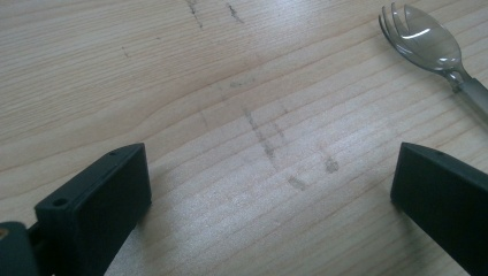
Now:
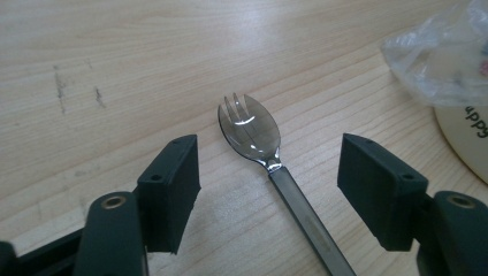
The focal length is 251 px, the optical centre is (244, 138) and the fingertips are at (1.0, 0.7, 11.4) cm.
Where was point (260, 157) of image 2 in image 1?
[440, 69]
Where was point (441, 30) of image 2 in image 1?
out of view
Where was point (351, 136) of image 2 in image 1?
out of view
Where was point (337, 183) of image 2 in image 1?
out of view
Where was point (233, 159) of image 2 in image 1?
[401, 74]
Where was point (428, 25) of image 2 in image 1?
out of view
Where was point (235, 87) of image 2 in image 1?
[380, 3]
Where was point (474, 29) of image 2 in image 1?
out of view
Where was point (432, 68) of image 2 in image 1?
out of view
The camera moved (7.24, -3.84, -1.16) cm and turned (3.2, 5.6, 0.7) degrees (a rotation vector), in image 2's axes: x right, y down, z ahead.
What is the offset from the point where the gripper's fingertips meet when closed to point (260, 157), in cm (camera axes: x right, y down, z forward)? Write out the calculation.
In image 1: (440, 69)
Lens distortion: small
Without the rotation = (440, 69) rotated by (-3.2, -5.6, -0.7) degrees = (400, 86)
Disparity in x = 400 − 260 = 140 px
Pixels from centre = 400 − 244 = 156 px
Depth = (focal length × move right − pixels from centre × move ahead) ÷ disparity = (251 × 7.24 − 156 × (-1.16)) ÷ 140 = (1817.24 − (-180.96)) ÷ 140 = 1998.2 ÷ 140 = 14.3 cm
Right of the camera = (x − centre x) × depth ÷ focal length = (260 − 244) × 14.3 ÷ 251 = 0.9 cm
Down from the camera = (y − centre y) × depth ÷ focal length = (157 − 138) × 14.3 ÷ 251 = 1.1 cm
Offset = (right, down, depth) − fingertips = (0.9, 1.1, 14.3) − (1.0, 0.7, 11.4) = (-0.1, 0.4, 2.9) cm
Would closing now pinch that exact spot? no
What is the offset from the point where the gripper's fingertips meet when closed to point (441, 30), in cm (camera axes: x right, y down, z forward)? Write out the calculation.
In image 1: out of view, so can't triangulate
Estimated depth ≈ 17.5 cm
Right of the camera ≈ 13.9 cm
Down from the camera ≈ -7.6 cm
Offset = (right, down, depth) − fingertips = (13.9, -7.6, 17.5) − (1.0, 0.7, 11.4) = (12.9, -8.3, 6.1) cm
Would closing now pinch that exact spot? no
